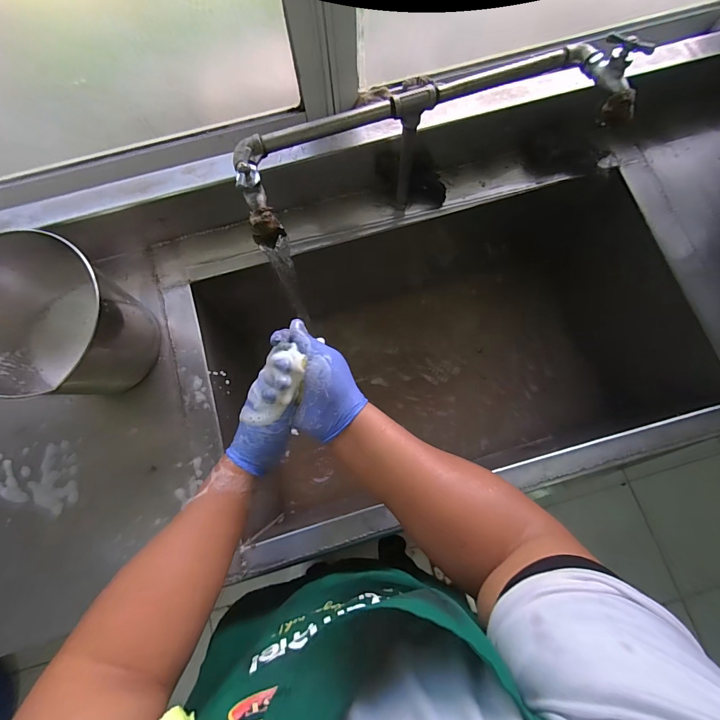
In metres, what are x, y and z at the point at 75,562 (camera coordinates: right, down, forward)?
(-0.435, 0.311, 0.565)

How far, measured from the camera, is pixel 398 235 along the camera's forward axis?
35.69 inches

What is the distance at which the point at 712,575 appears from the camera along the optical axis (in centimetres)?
133.4

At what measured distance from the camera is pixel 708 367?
2.131 ft

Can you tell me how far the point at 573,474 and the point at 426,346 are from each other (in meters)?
0.454

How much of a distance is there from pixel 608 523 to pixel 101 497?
1.592 meters

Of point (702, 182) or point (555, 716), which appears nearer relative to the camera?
point (555, 716)

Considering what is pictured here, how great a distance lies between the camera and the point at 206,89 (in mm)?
586

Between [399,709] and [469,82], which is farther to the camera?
[469,82]

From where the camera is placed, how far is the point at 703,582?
1345mm

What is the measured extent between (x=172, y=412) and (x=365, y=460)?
39.1 cm

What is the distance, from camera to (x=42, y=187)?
653mm

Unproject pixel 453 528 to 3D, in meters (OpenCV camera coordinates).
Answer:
(0.092, 0.165, 0.362)

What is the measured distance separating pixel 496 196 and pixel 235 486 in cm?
66.4

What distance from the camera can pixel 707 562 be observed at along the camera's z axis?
133.8 centimetres

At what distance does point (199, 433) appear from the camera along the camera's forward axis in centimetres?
61.0

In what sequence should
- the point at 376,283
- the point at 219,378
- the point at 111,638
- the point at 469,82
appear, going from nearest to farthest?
the point at 111,638
the point at 469,82
the point at 219,378
the point at 376,283

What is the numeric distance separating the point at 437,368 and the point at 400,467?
1.888ft

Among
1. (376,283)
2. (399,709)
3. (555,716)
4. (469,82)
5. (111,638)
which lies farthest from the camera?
(376,283)

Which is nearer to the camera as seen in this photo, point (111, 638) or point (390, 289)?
point (111, 638)

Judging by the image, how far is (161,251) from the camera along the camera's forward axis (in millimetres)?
680

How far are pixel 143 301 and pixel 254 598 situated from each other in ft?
2.019

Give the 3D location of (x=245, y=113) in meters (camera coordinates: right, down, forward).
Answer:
(-0.197, -0.426, 0.636)
